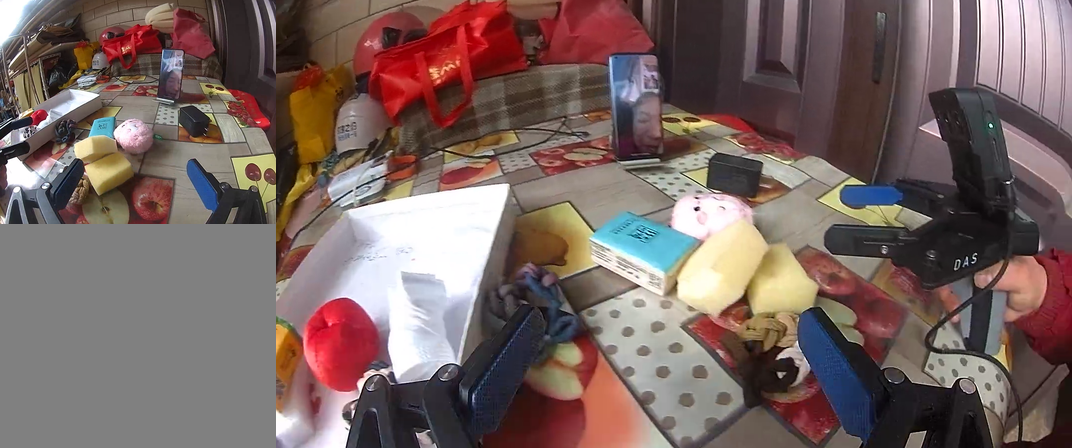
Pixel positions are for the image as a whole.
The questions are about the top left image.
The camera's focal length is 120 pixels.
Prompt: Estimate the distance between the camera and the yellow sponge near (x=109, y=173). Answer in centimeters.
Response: 13.5 centimetres.

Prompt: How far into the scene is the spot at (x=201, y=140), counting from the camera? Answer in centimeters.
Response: 21.4 centimetres.

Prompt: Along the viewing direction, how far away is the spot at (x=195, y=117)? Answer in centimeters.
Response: 22.2 centimetres.

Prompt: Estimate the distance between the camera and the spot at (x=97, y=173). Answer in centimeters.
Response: 13.4 centimetres.

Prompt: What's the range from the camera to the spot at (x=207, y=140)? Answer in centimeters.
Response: 21.0 centimetres.

